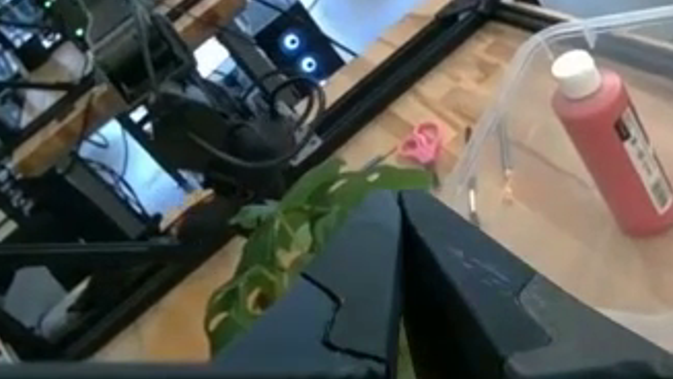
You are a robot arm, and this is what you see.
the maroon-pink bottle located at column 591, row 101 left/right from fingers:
15.8 cm to the right
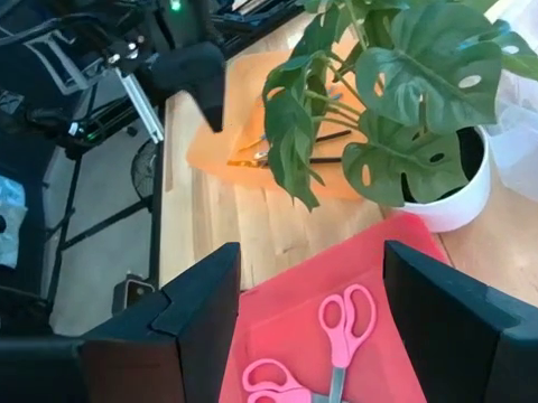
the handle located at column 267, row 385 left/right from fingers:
2.8 cm to the left
